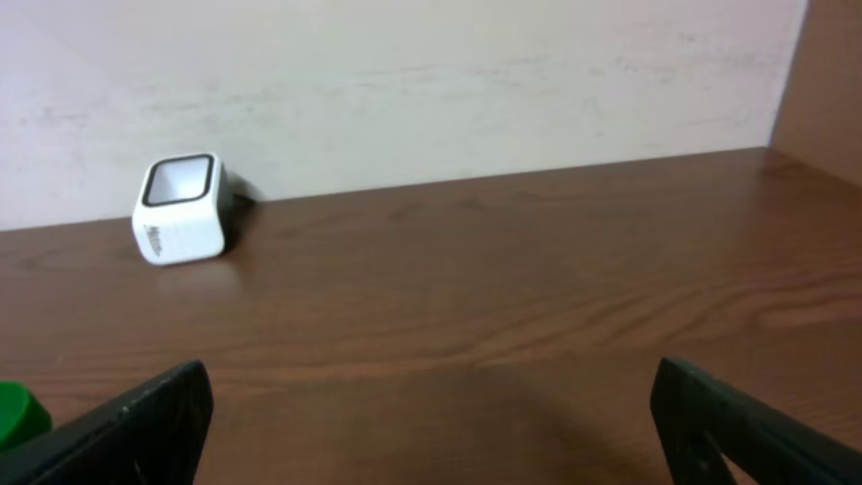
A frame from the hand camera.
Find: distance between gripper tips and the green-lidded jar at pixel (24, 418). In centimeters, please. 27.2 centimeters away.
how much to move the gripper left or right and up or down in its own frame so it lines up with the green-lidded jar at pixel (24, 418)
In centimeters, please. Go 22.3 centimeters to the left and 11.8 centimeters down.
